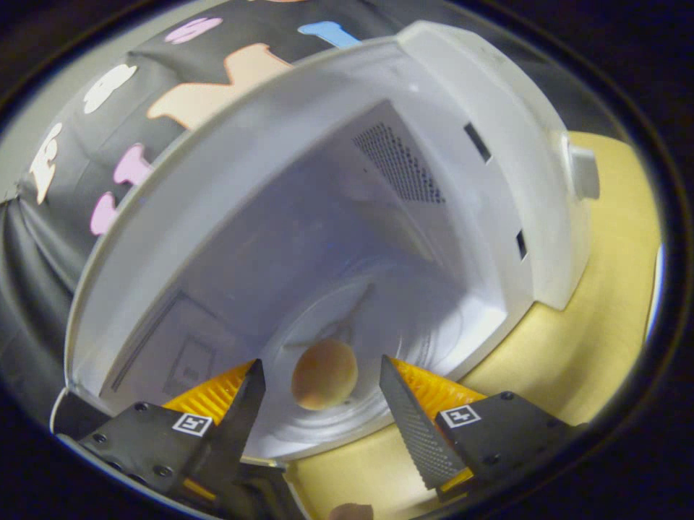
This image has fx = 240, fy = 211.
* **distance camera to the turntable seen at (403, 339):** 0.194m
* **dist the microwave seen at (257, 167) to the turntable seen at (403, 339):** 0.190m
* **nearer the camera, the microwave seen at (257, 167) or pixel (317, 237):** The microwave seen at (257, 167)
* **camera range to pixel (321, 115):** 0.067m
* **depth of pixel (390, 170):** 0.127m
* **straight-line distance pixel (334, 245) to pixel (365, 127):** 0.241m
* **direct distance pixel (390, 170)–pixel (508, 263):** 0.099m
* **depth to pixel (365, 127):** 0.102m
